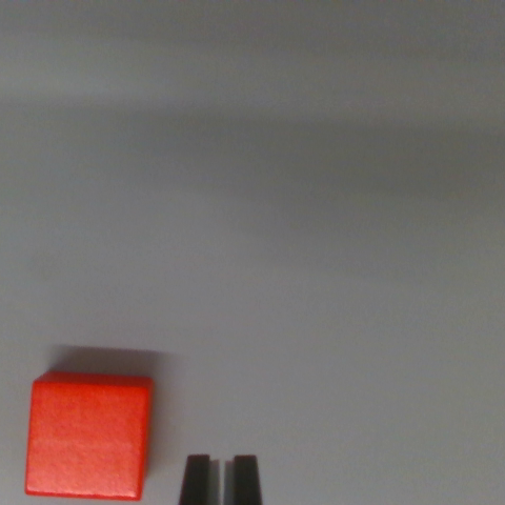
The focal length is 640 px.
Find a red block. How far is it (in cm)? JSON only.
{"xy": [89, 418], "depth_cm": 24.3}
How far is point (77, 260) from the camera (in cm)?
26.2
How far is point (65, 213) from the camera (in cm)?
26.1
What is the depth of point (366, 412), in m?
0.27
